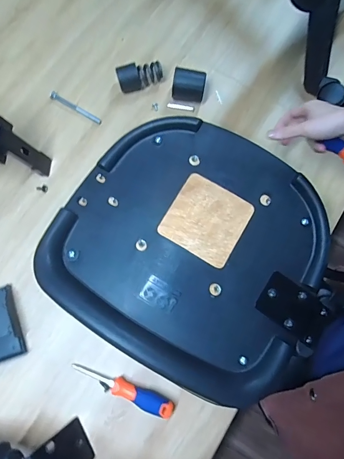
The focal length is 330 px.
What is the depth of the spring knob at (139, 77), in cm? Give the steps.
Opposite edges: (118, 80), (162, 69)
Physical size parallel to the image plane ≈ 9.3 cm
Size in the image = sqrt((162 - 118)^2 + (80 - 69)^2) = 45 px
Depth = focal length * physical size / size in the image = 330 * 9.3 / 45 = 68.2 cm
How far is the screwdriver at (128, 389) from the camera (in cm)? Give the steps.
Opposite edges: (73, 363), (173, 412)
Physical size parallel to the image plane ≈ 18.7 cm
Size in the image = sqrt((173 - 73)^2 + (412 - 363)^2) = 111 px
Depth = focal length * physical size / size in the image = 330 * 18.7 / 111 = 55.6 cm
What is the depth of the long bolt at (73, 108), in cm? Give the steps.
Opposite edges: (50, 94), (100, 124)
Physical size parallel to the image plane ≈ 12.1 cm
Size in the image = sqrt((100 - 50)^2 + (124 - 94)^2) = 58 px
Depth = focal length * physical size / size in the image = 330 * 12.1 / 58 = 68.8 cm
